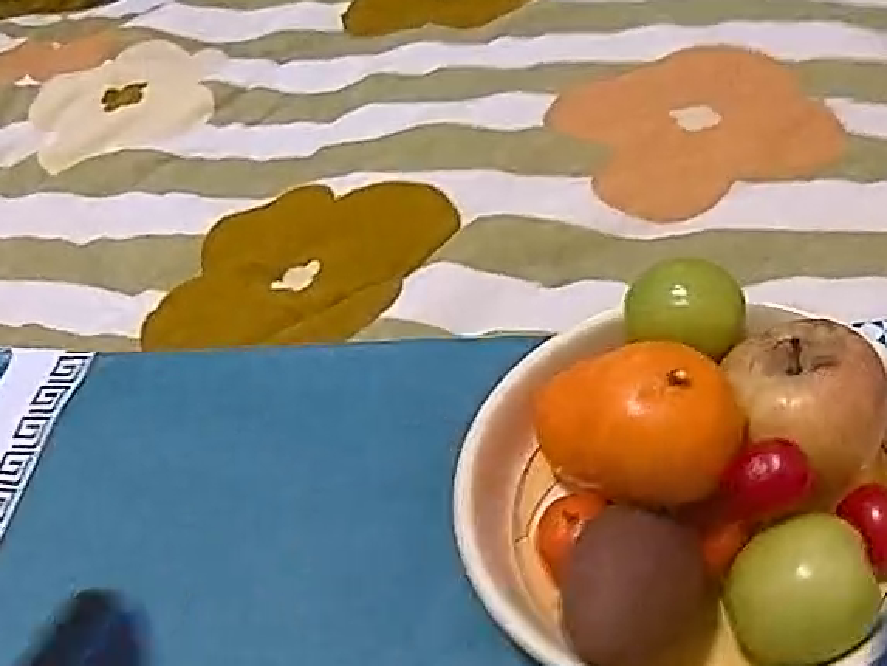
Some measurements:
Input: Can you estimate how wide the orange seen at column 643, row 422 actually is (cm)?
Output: 5.8 cm
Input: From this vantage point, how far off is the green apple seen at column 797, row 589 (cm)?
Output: 30.0 cm
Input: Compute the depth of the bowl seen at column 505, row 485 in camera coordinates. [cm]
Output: 39.1 cm
